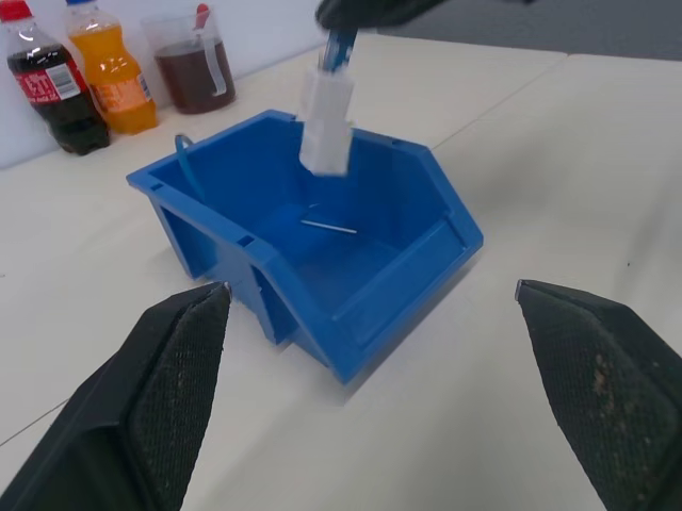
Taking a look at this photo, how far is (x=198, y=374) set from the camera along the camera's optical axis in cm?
8.1

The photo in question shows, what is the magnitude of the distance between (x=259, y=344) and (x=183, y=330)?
187mm

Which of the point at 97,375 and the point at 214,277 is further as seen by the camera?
the point at 214,277

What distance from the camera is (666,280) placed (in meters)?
0.252

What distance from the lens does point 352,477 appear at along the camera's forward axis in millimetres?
188

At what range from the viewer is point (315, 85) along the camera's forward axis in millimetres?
203

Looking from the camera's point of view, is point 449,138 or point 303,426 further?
point 449,138

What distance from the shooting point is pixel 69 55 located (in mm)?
497

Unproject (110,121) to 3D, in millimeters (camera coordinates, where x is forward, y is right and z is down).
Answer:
(562, -313, -184)

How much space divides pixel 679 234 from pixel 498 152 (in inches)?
6.47

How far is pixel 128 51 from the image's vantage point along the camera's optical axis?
0.578 metres

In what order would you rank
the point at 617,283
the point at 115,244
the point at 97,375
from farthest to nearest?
the point at 115,244 → the point at 617,283 → the point at 97,375

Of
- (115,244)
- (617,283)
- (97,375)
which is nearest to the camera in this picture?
(97,375)

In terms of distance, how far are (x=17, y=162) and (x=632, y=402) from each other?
69.5 cm

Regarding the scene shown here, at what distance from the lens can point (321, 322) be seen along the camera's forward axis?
0.641ft

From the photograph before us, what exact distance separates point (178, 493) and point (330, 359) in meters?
0.126

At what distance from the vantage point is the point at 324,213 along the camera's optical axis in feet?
1.106

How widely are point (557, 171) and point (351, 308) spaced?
253 millimetres

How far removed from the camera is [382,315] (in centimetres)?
21.8

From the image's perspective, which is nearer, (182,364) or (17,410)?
(182,364)

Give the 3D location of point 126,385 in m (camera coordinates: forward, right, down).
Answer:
(0.061, -0.032, 0.019)

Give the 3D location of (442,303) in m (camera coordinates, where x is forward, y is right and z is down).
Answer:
(0.262, 0.063, 0.029)
